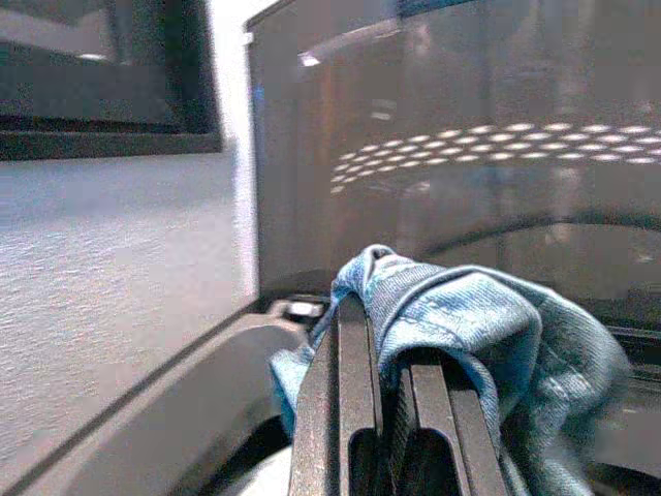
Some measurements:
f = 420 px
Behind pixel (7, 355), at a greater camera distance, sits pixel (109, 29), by 10.3 cm.
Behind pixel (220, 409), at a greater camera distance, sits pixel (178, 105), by 21.4 cm.
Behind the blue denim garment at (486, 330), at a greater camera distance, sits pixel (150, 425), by 22.6 cm.
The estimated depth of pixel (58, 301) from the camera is 42.7 cm.
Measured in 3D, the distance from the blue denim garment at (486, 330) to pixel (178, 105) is 57.8 cm.
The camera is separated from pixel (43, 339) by 41.6 cm.
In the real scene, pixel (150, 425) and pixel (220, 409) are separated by 6.2 cm, point to point.
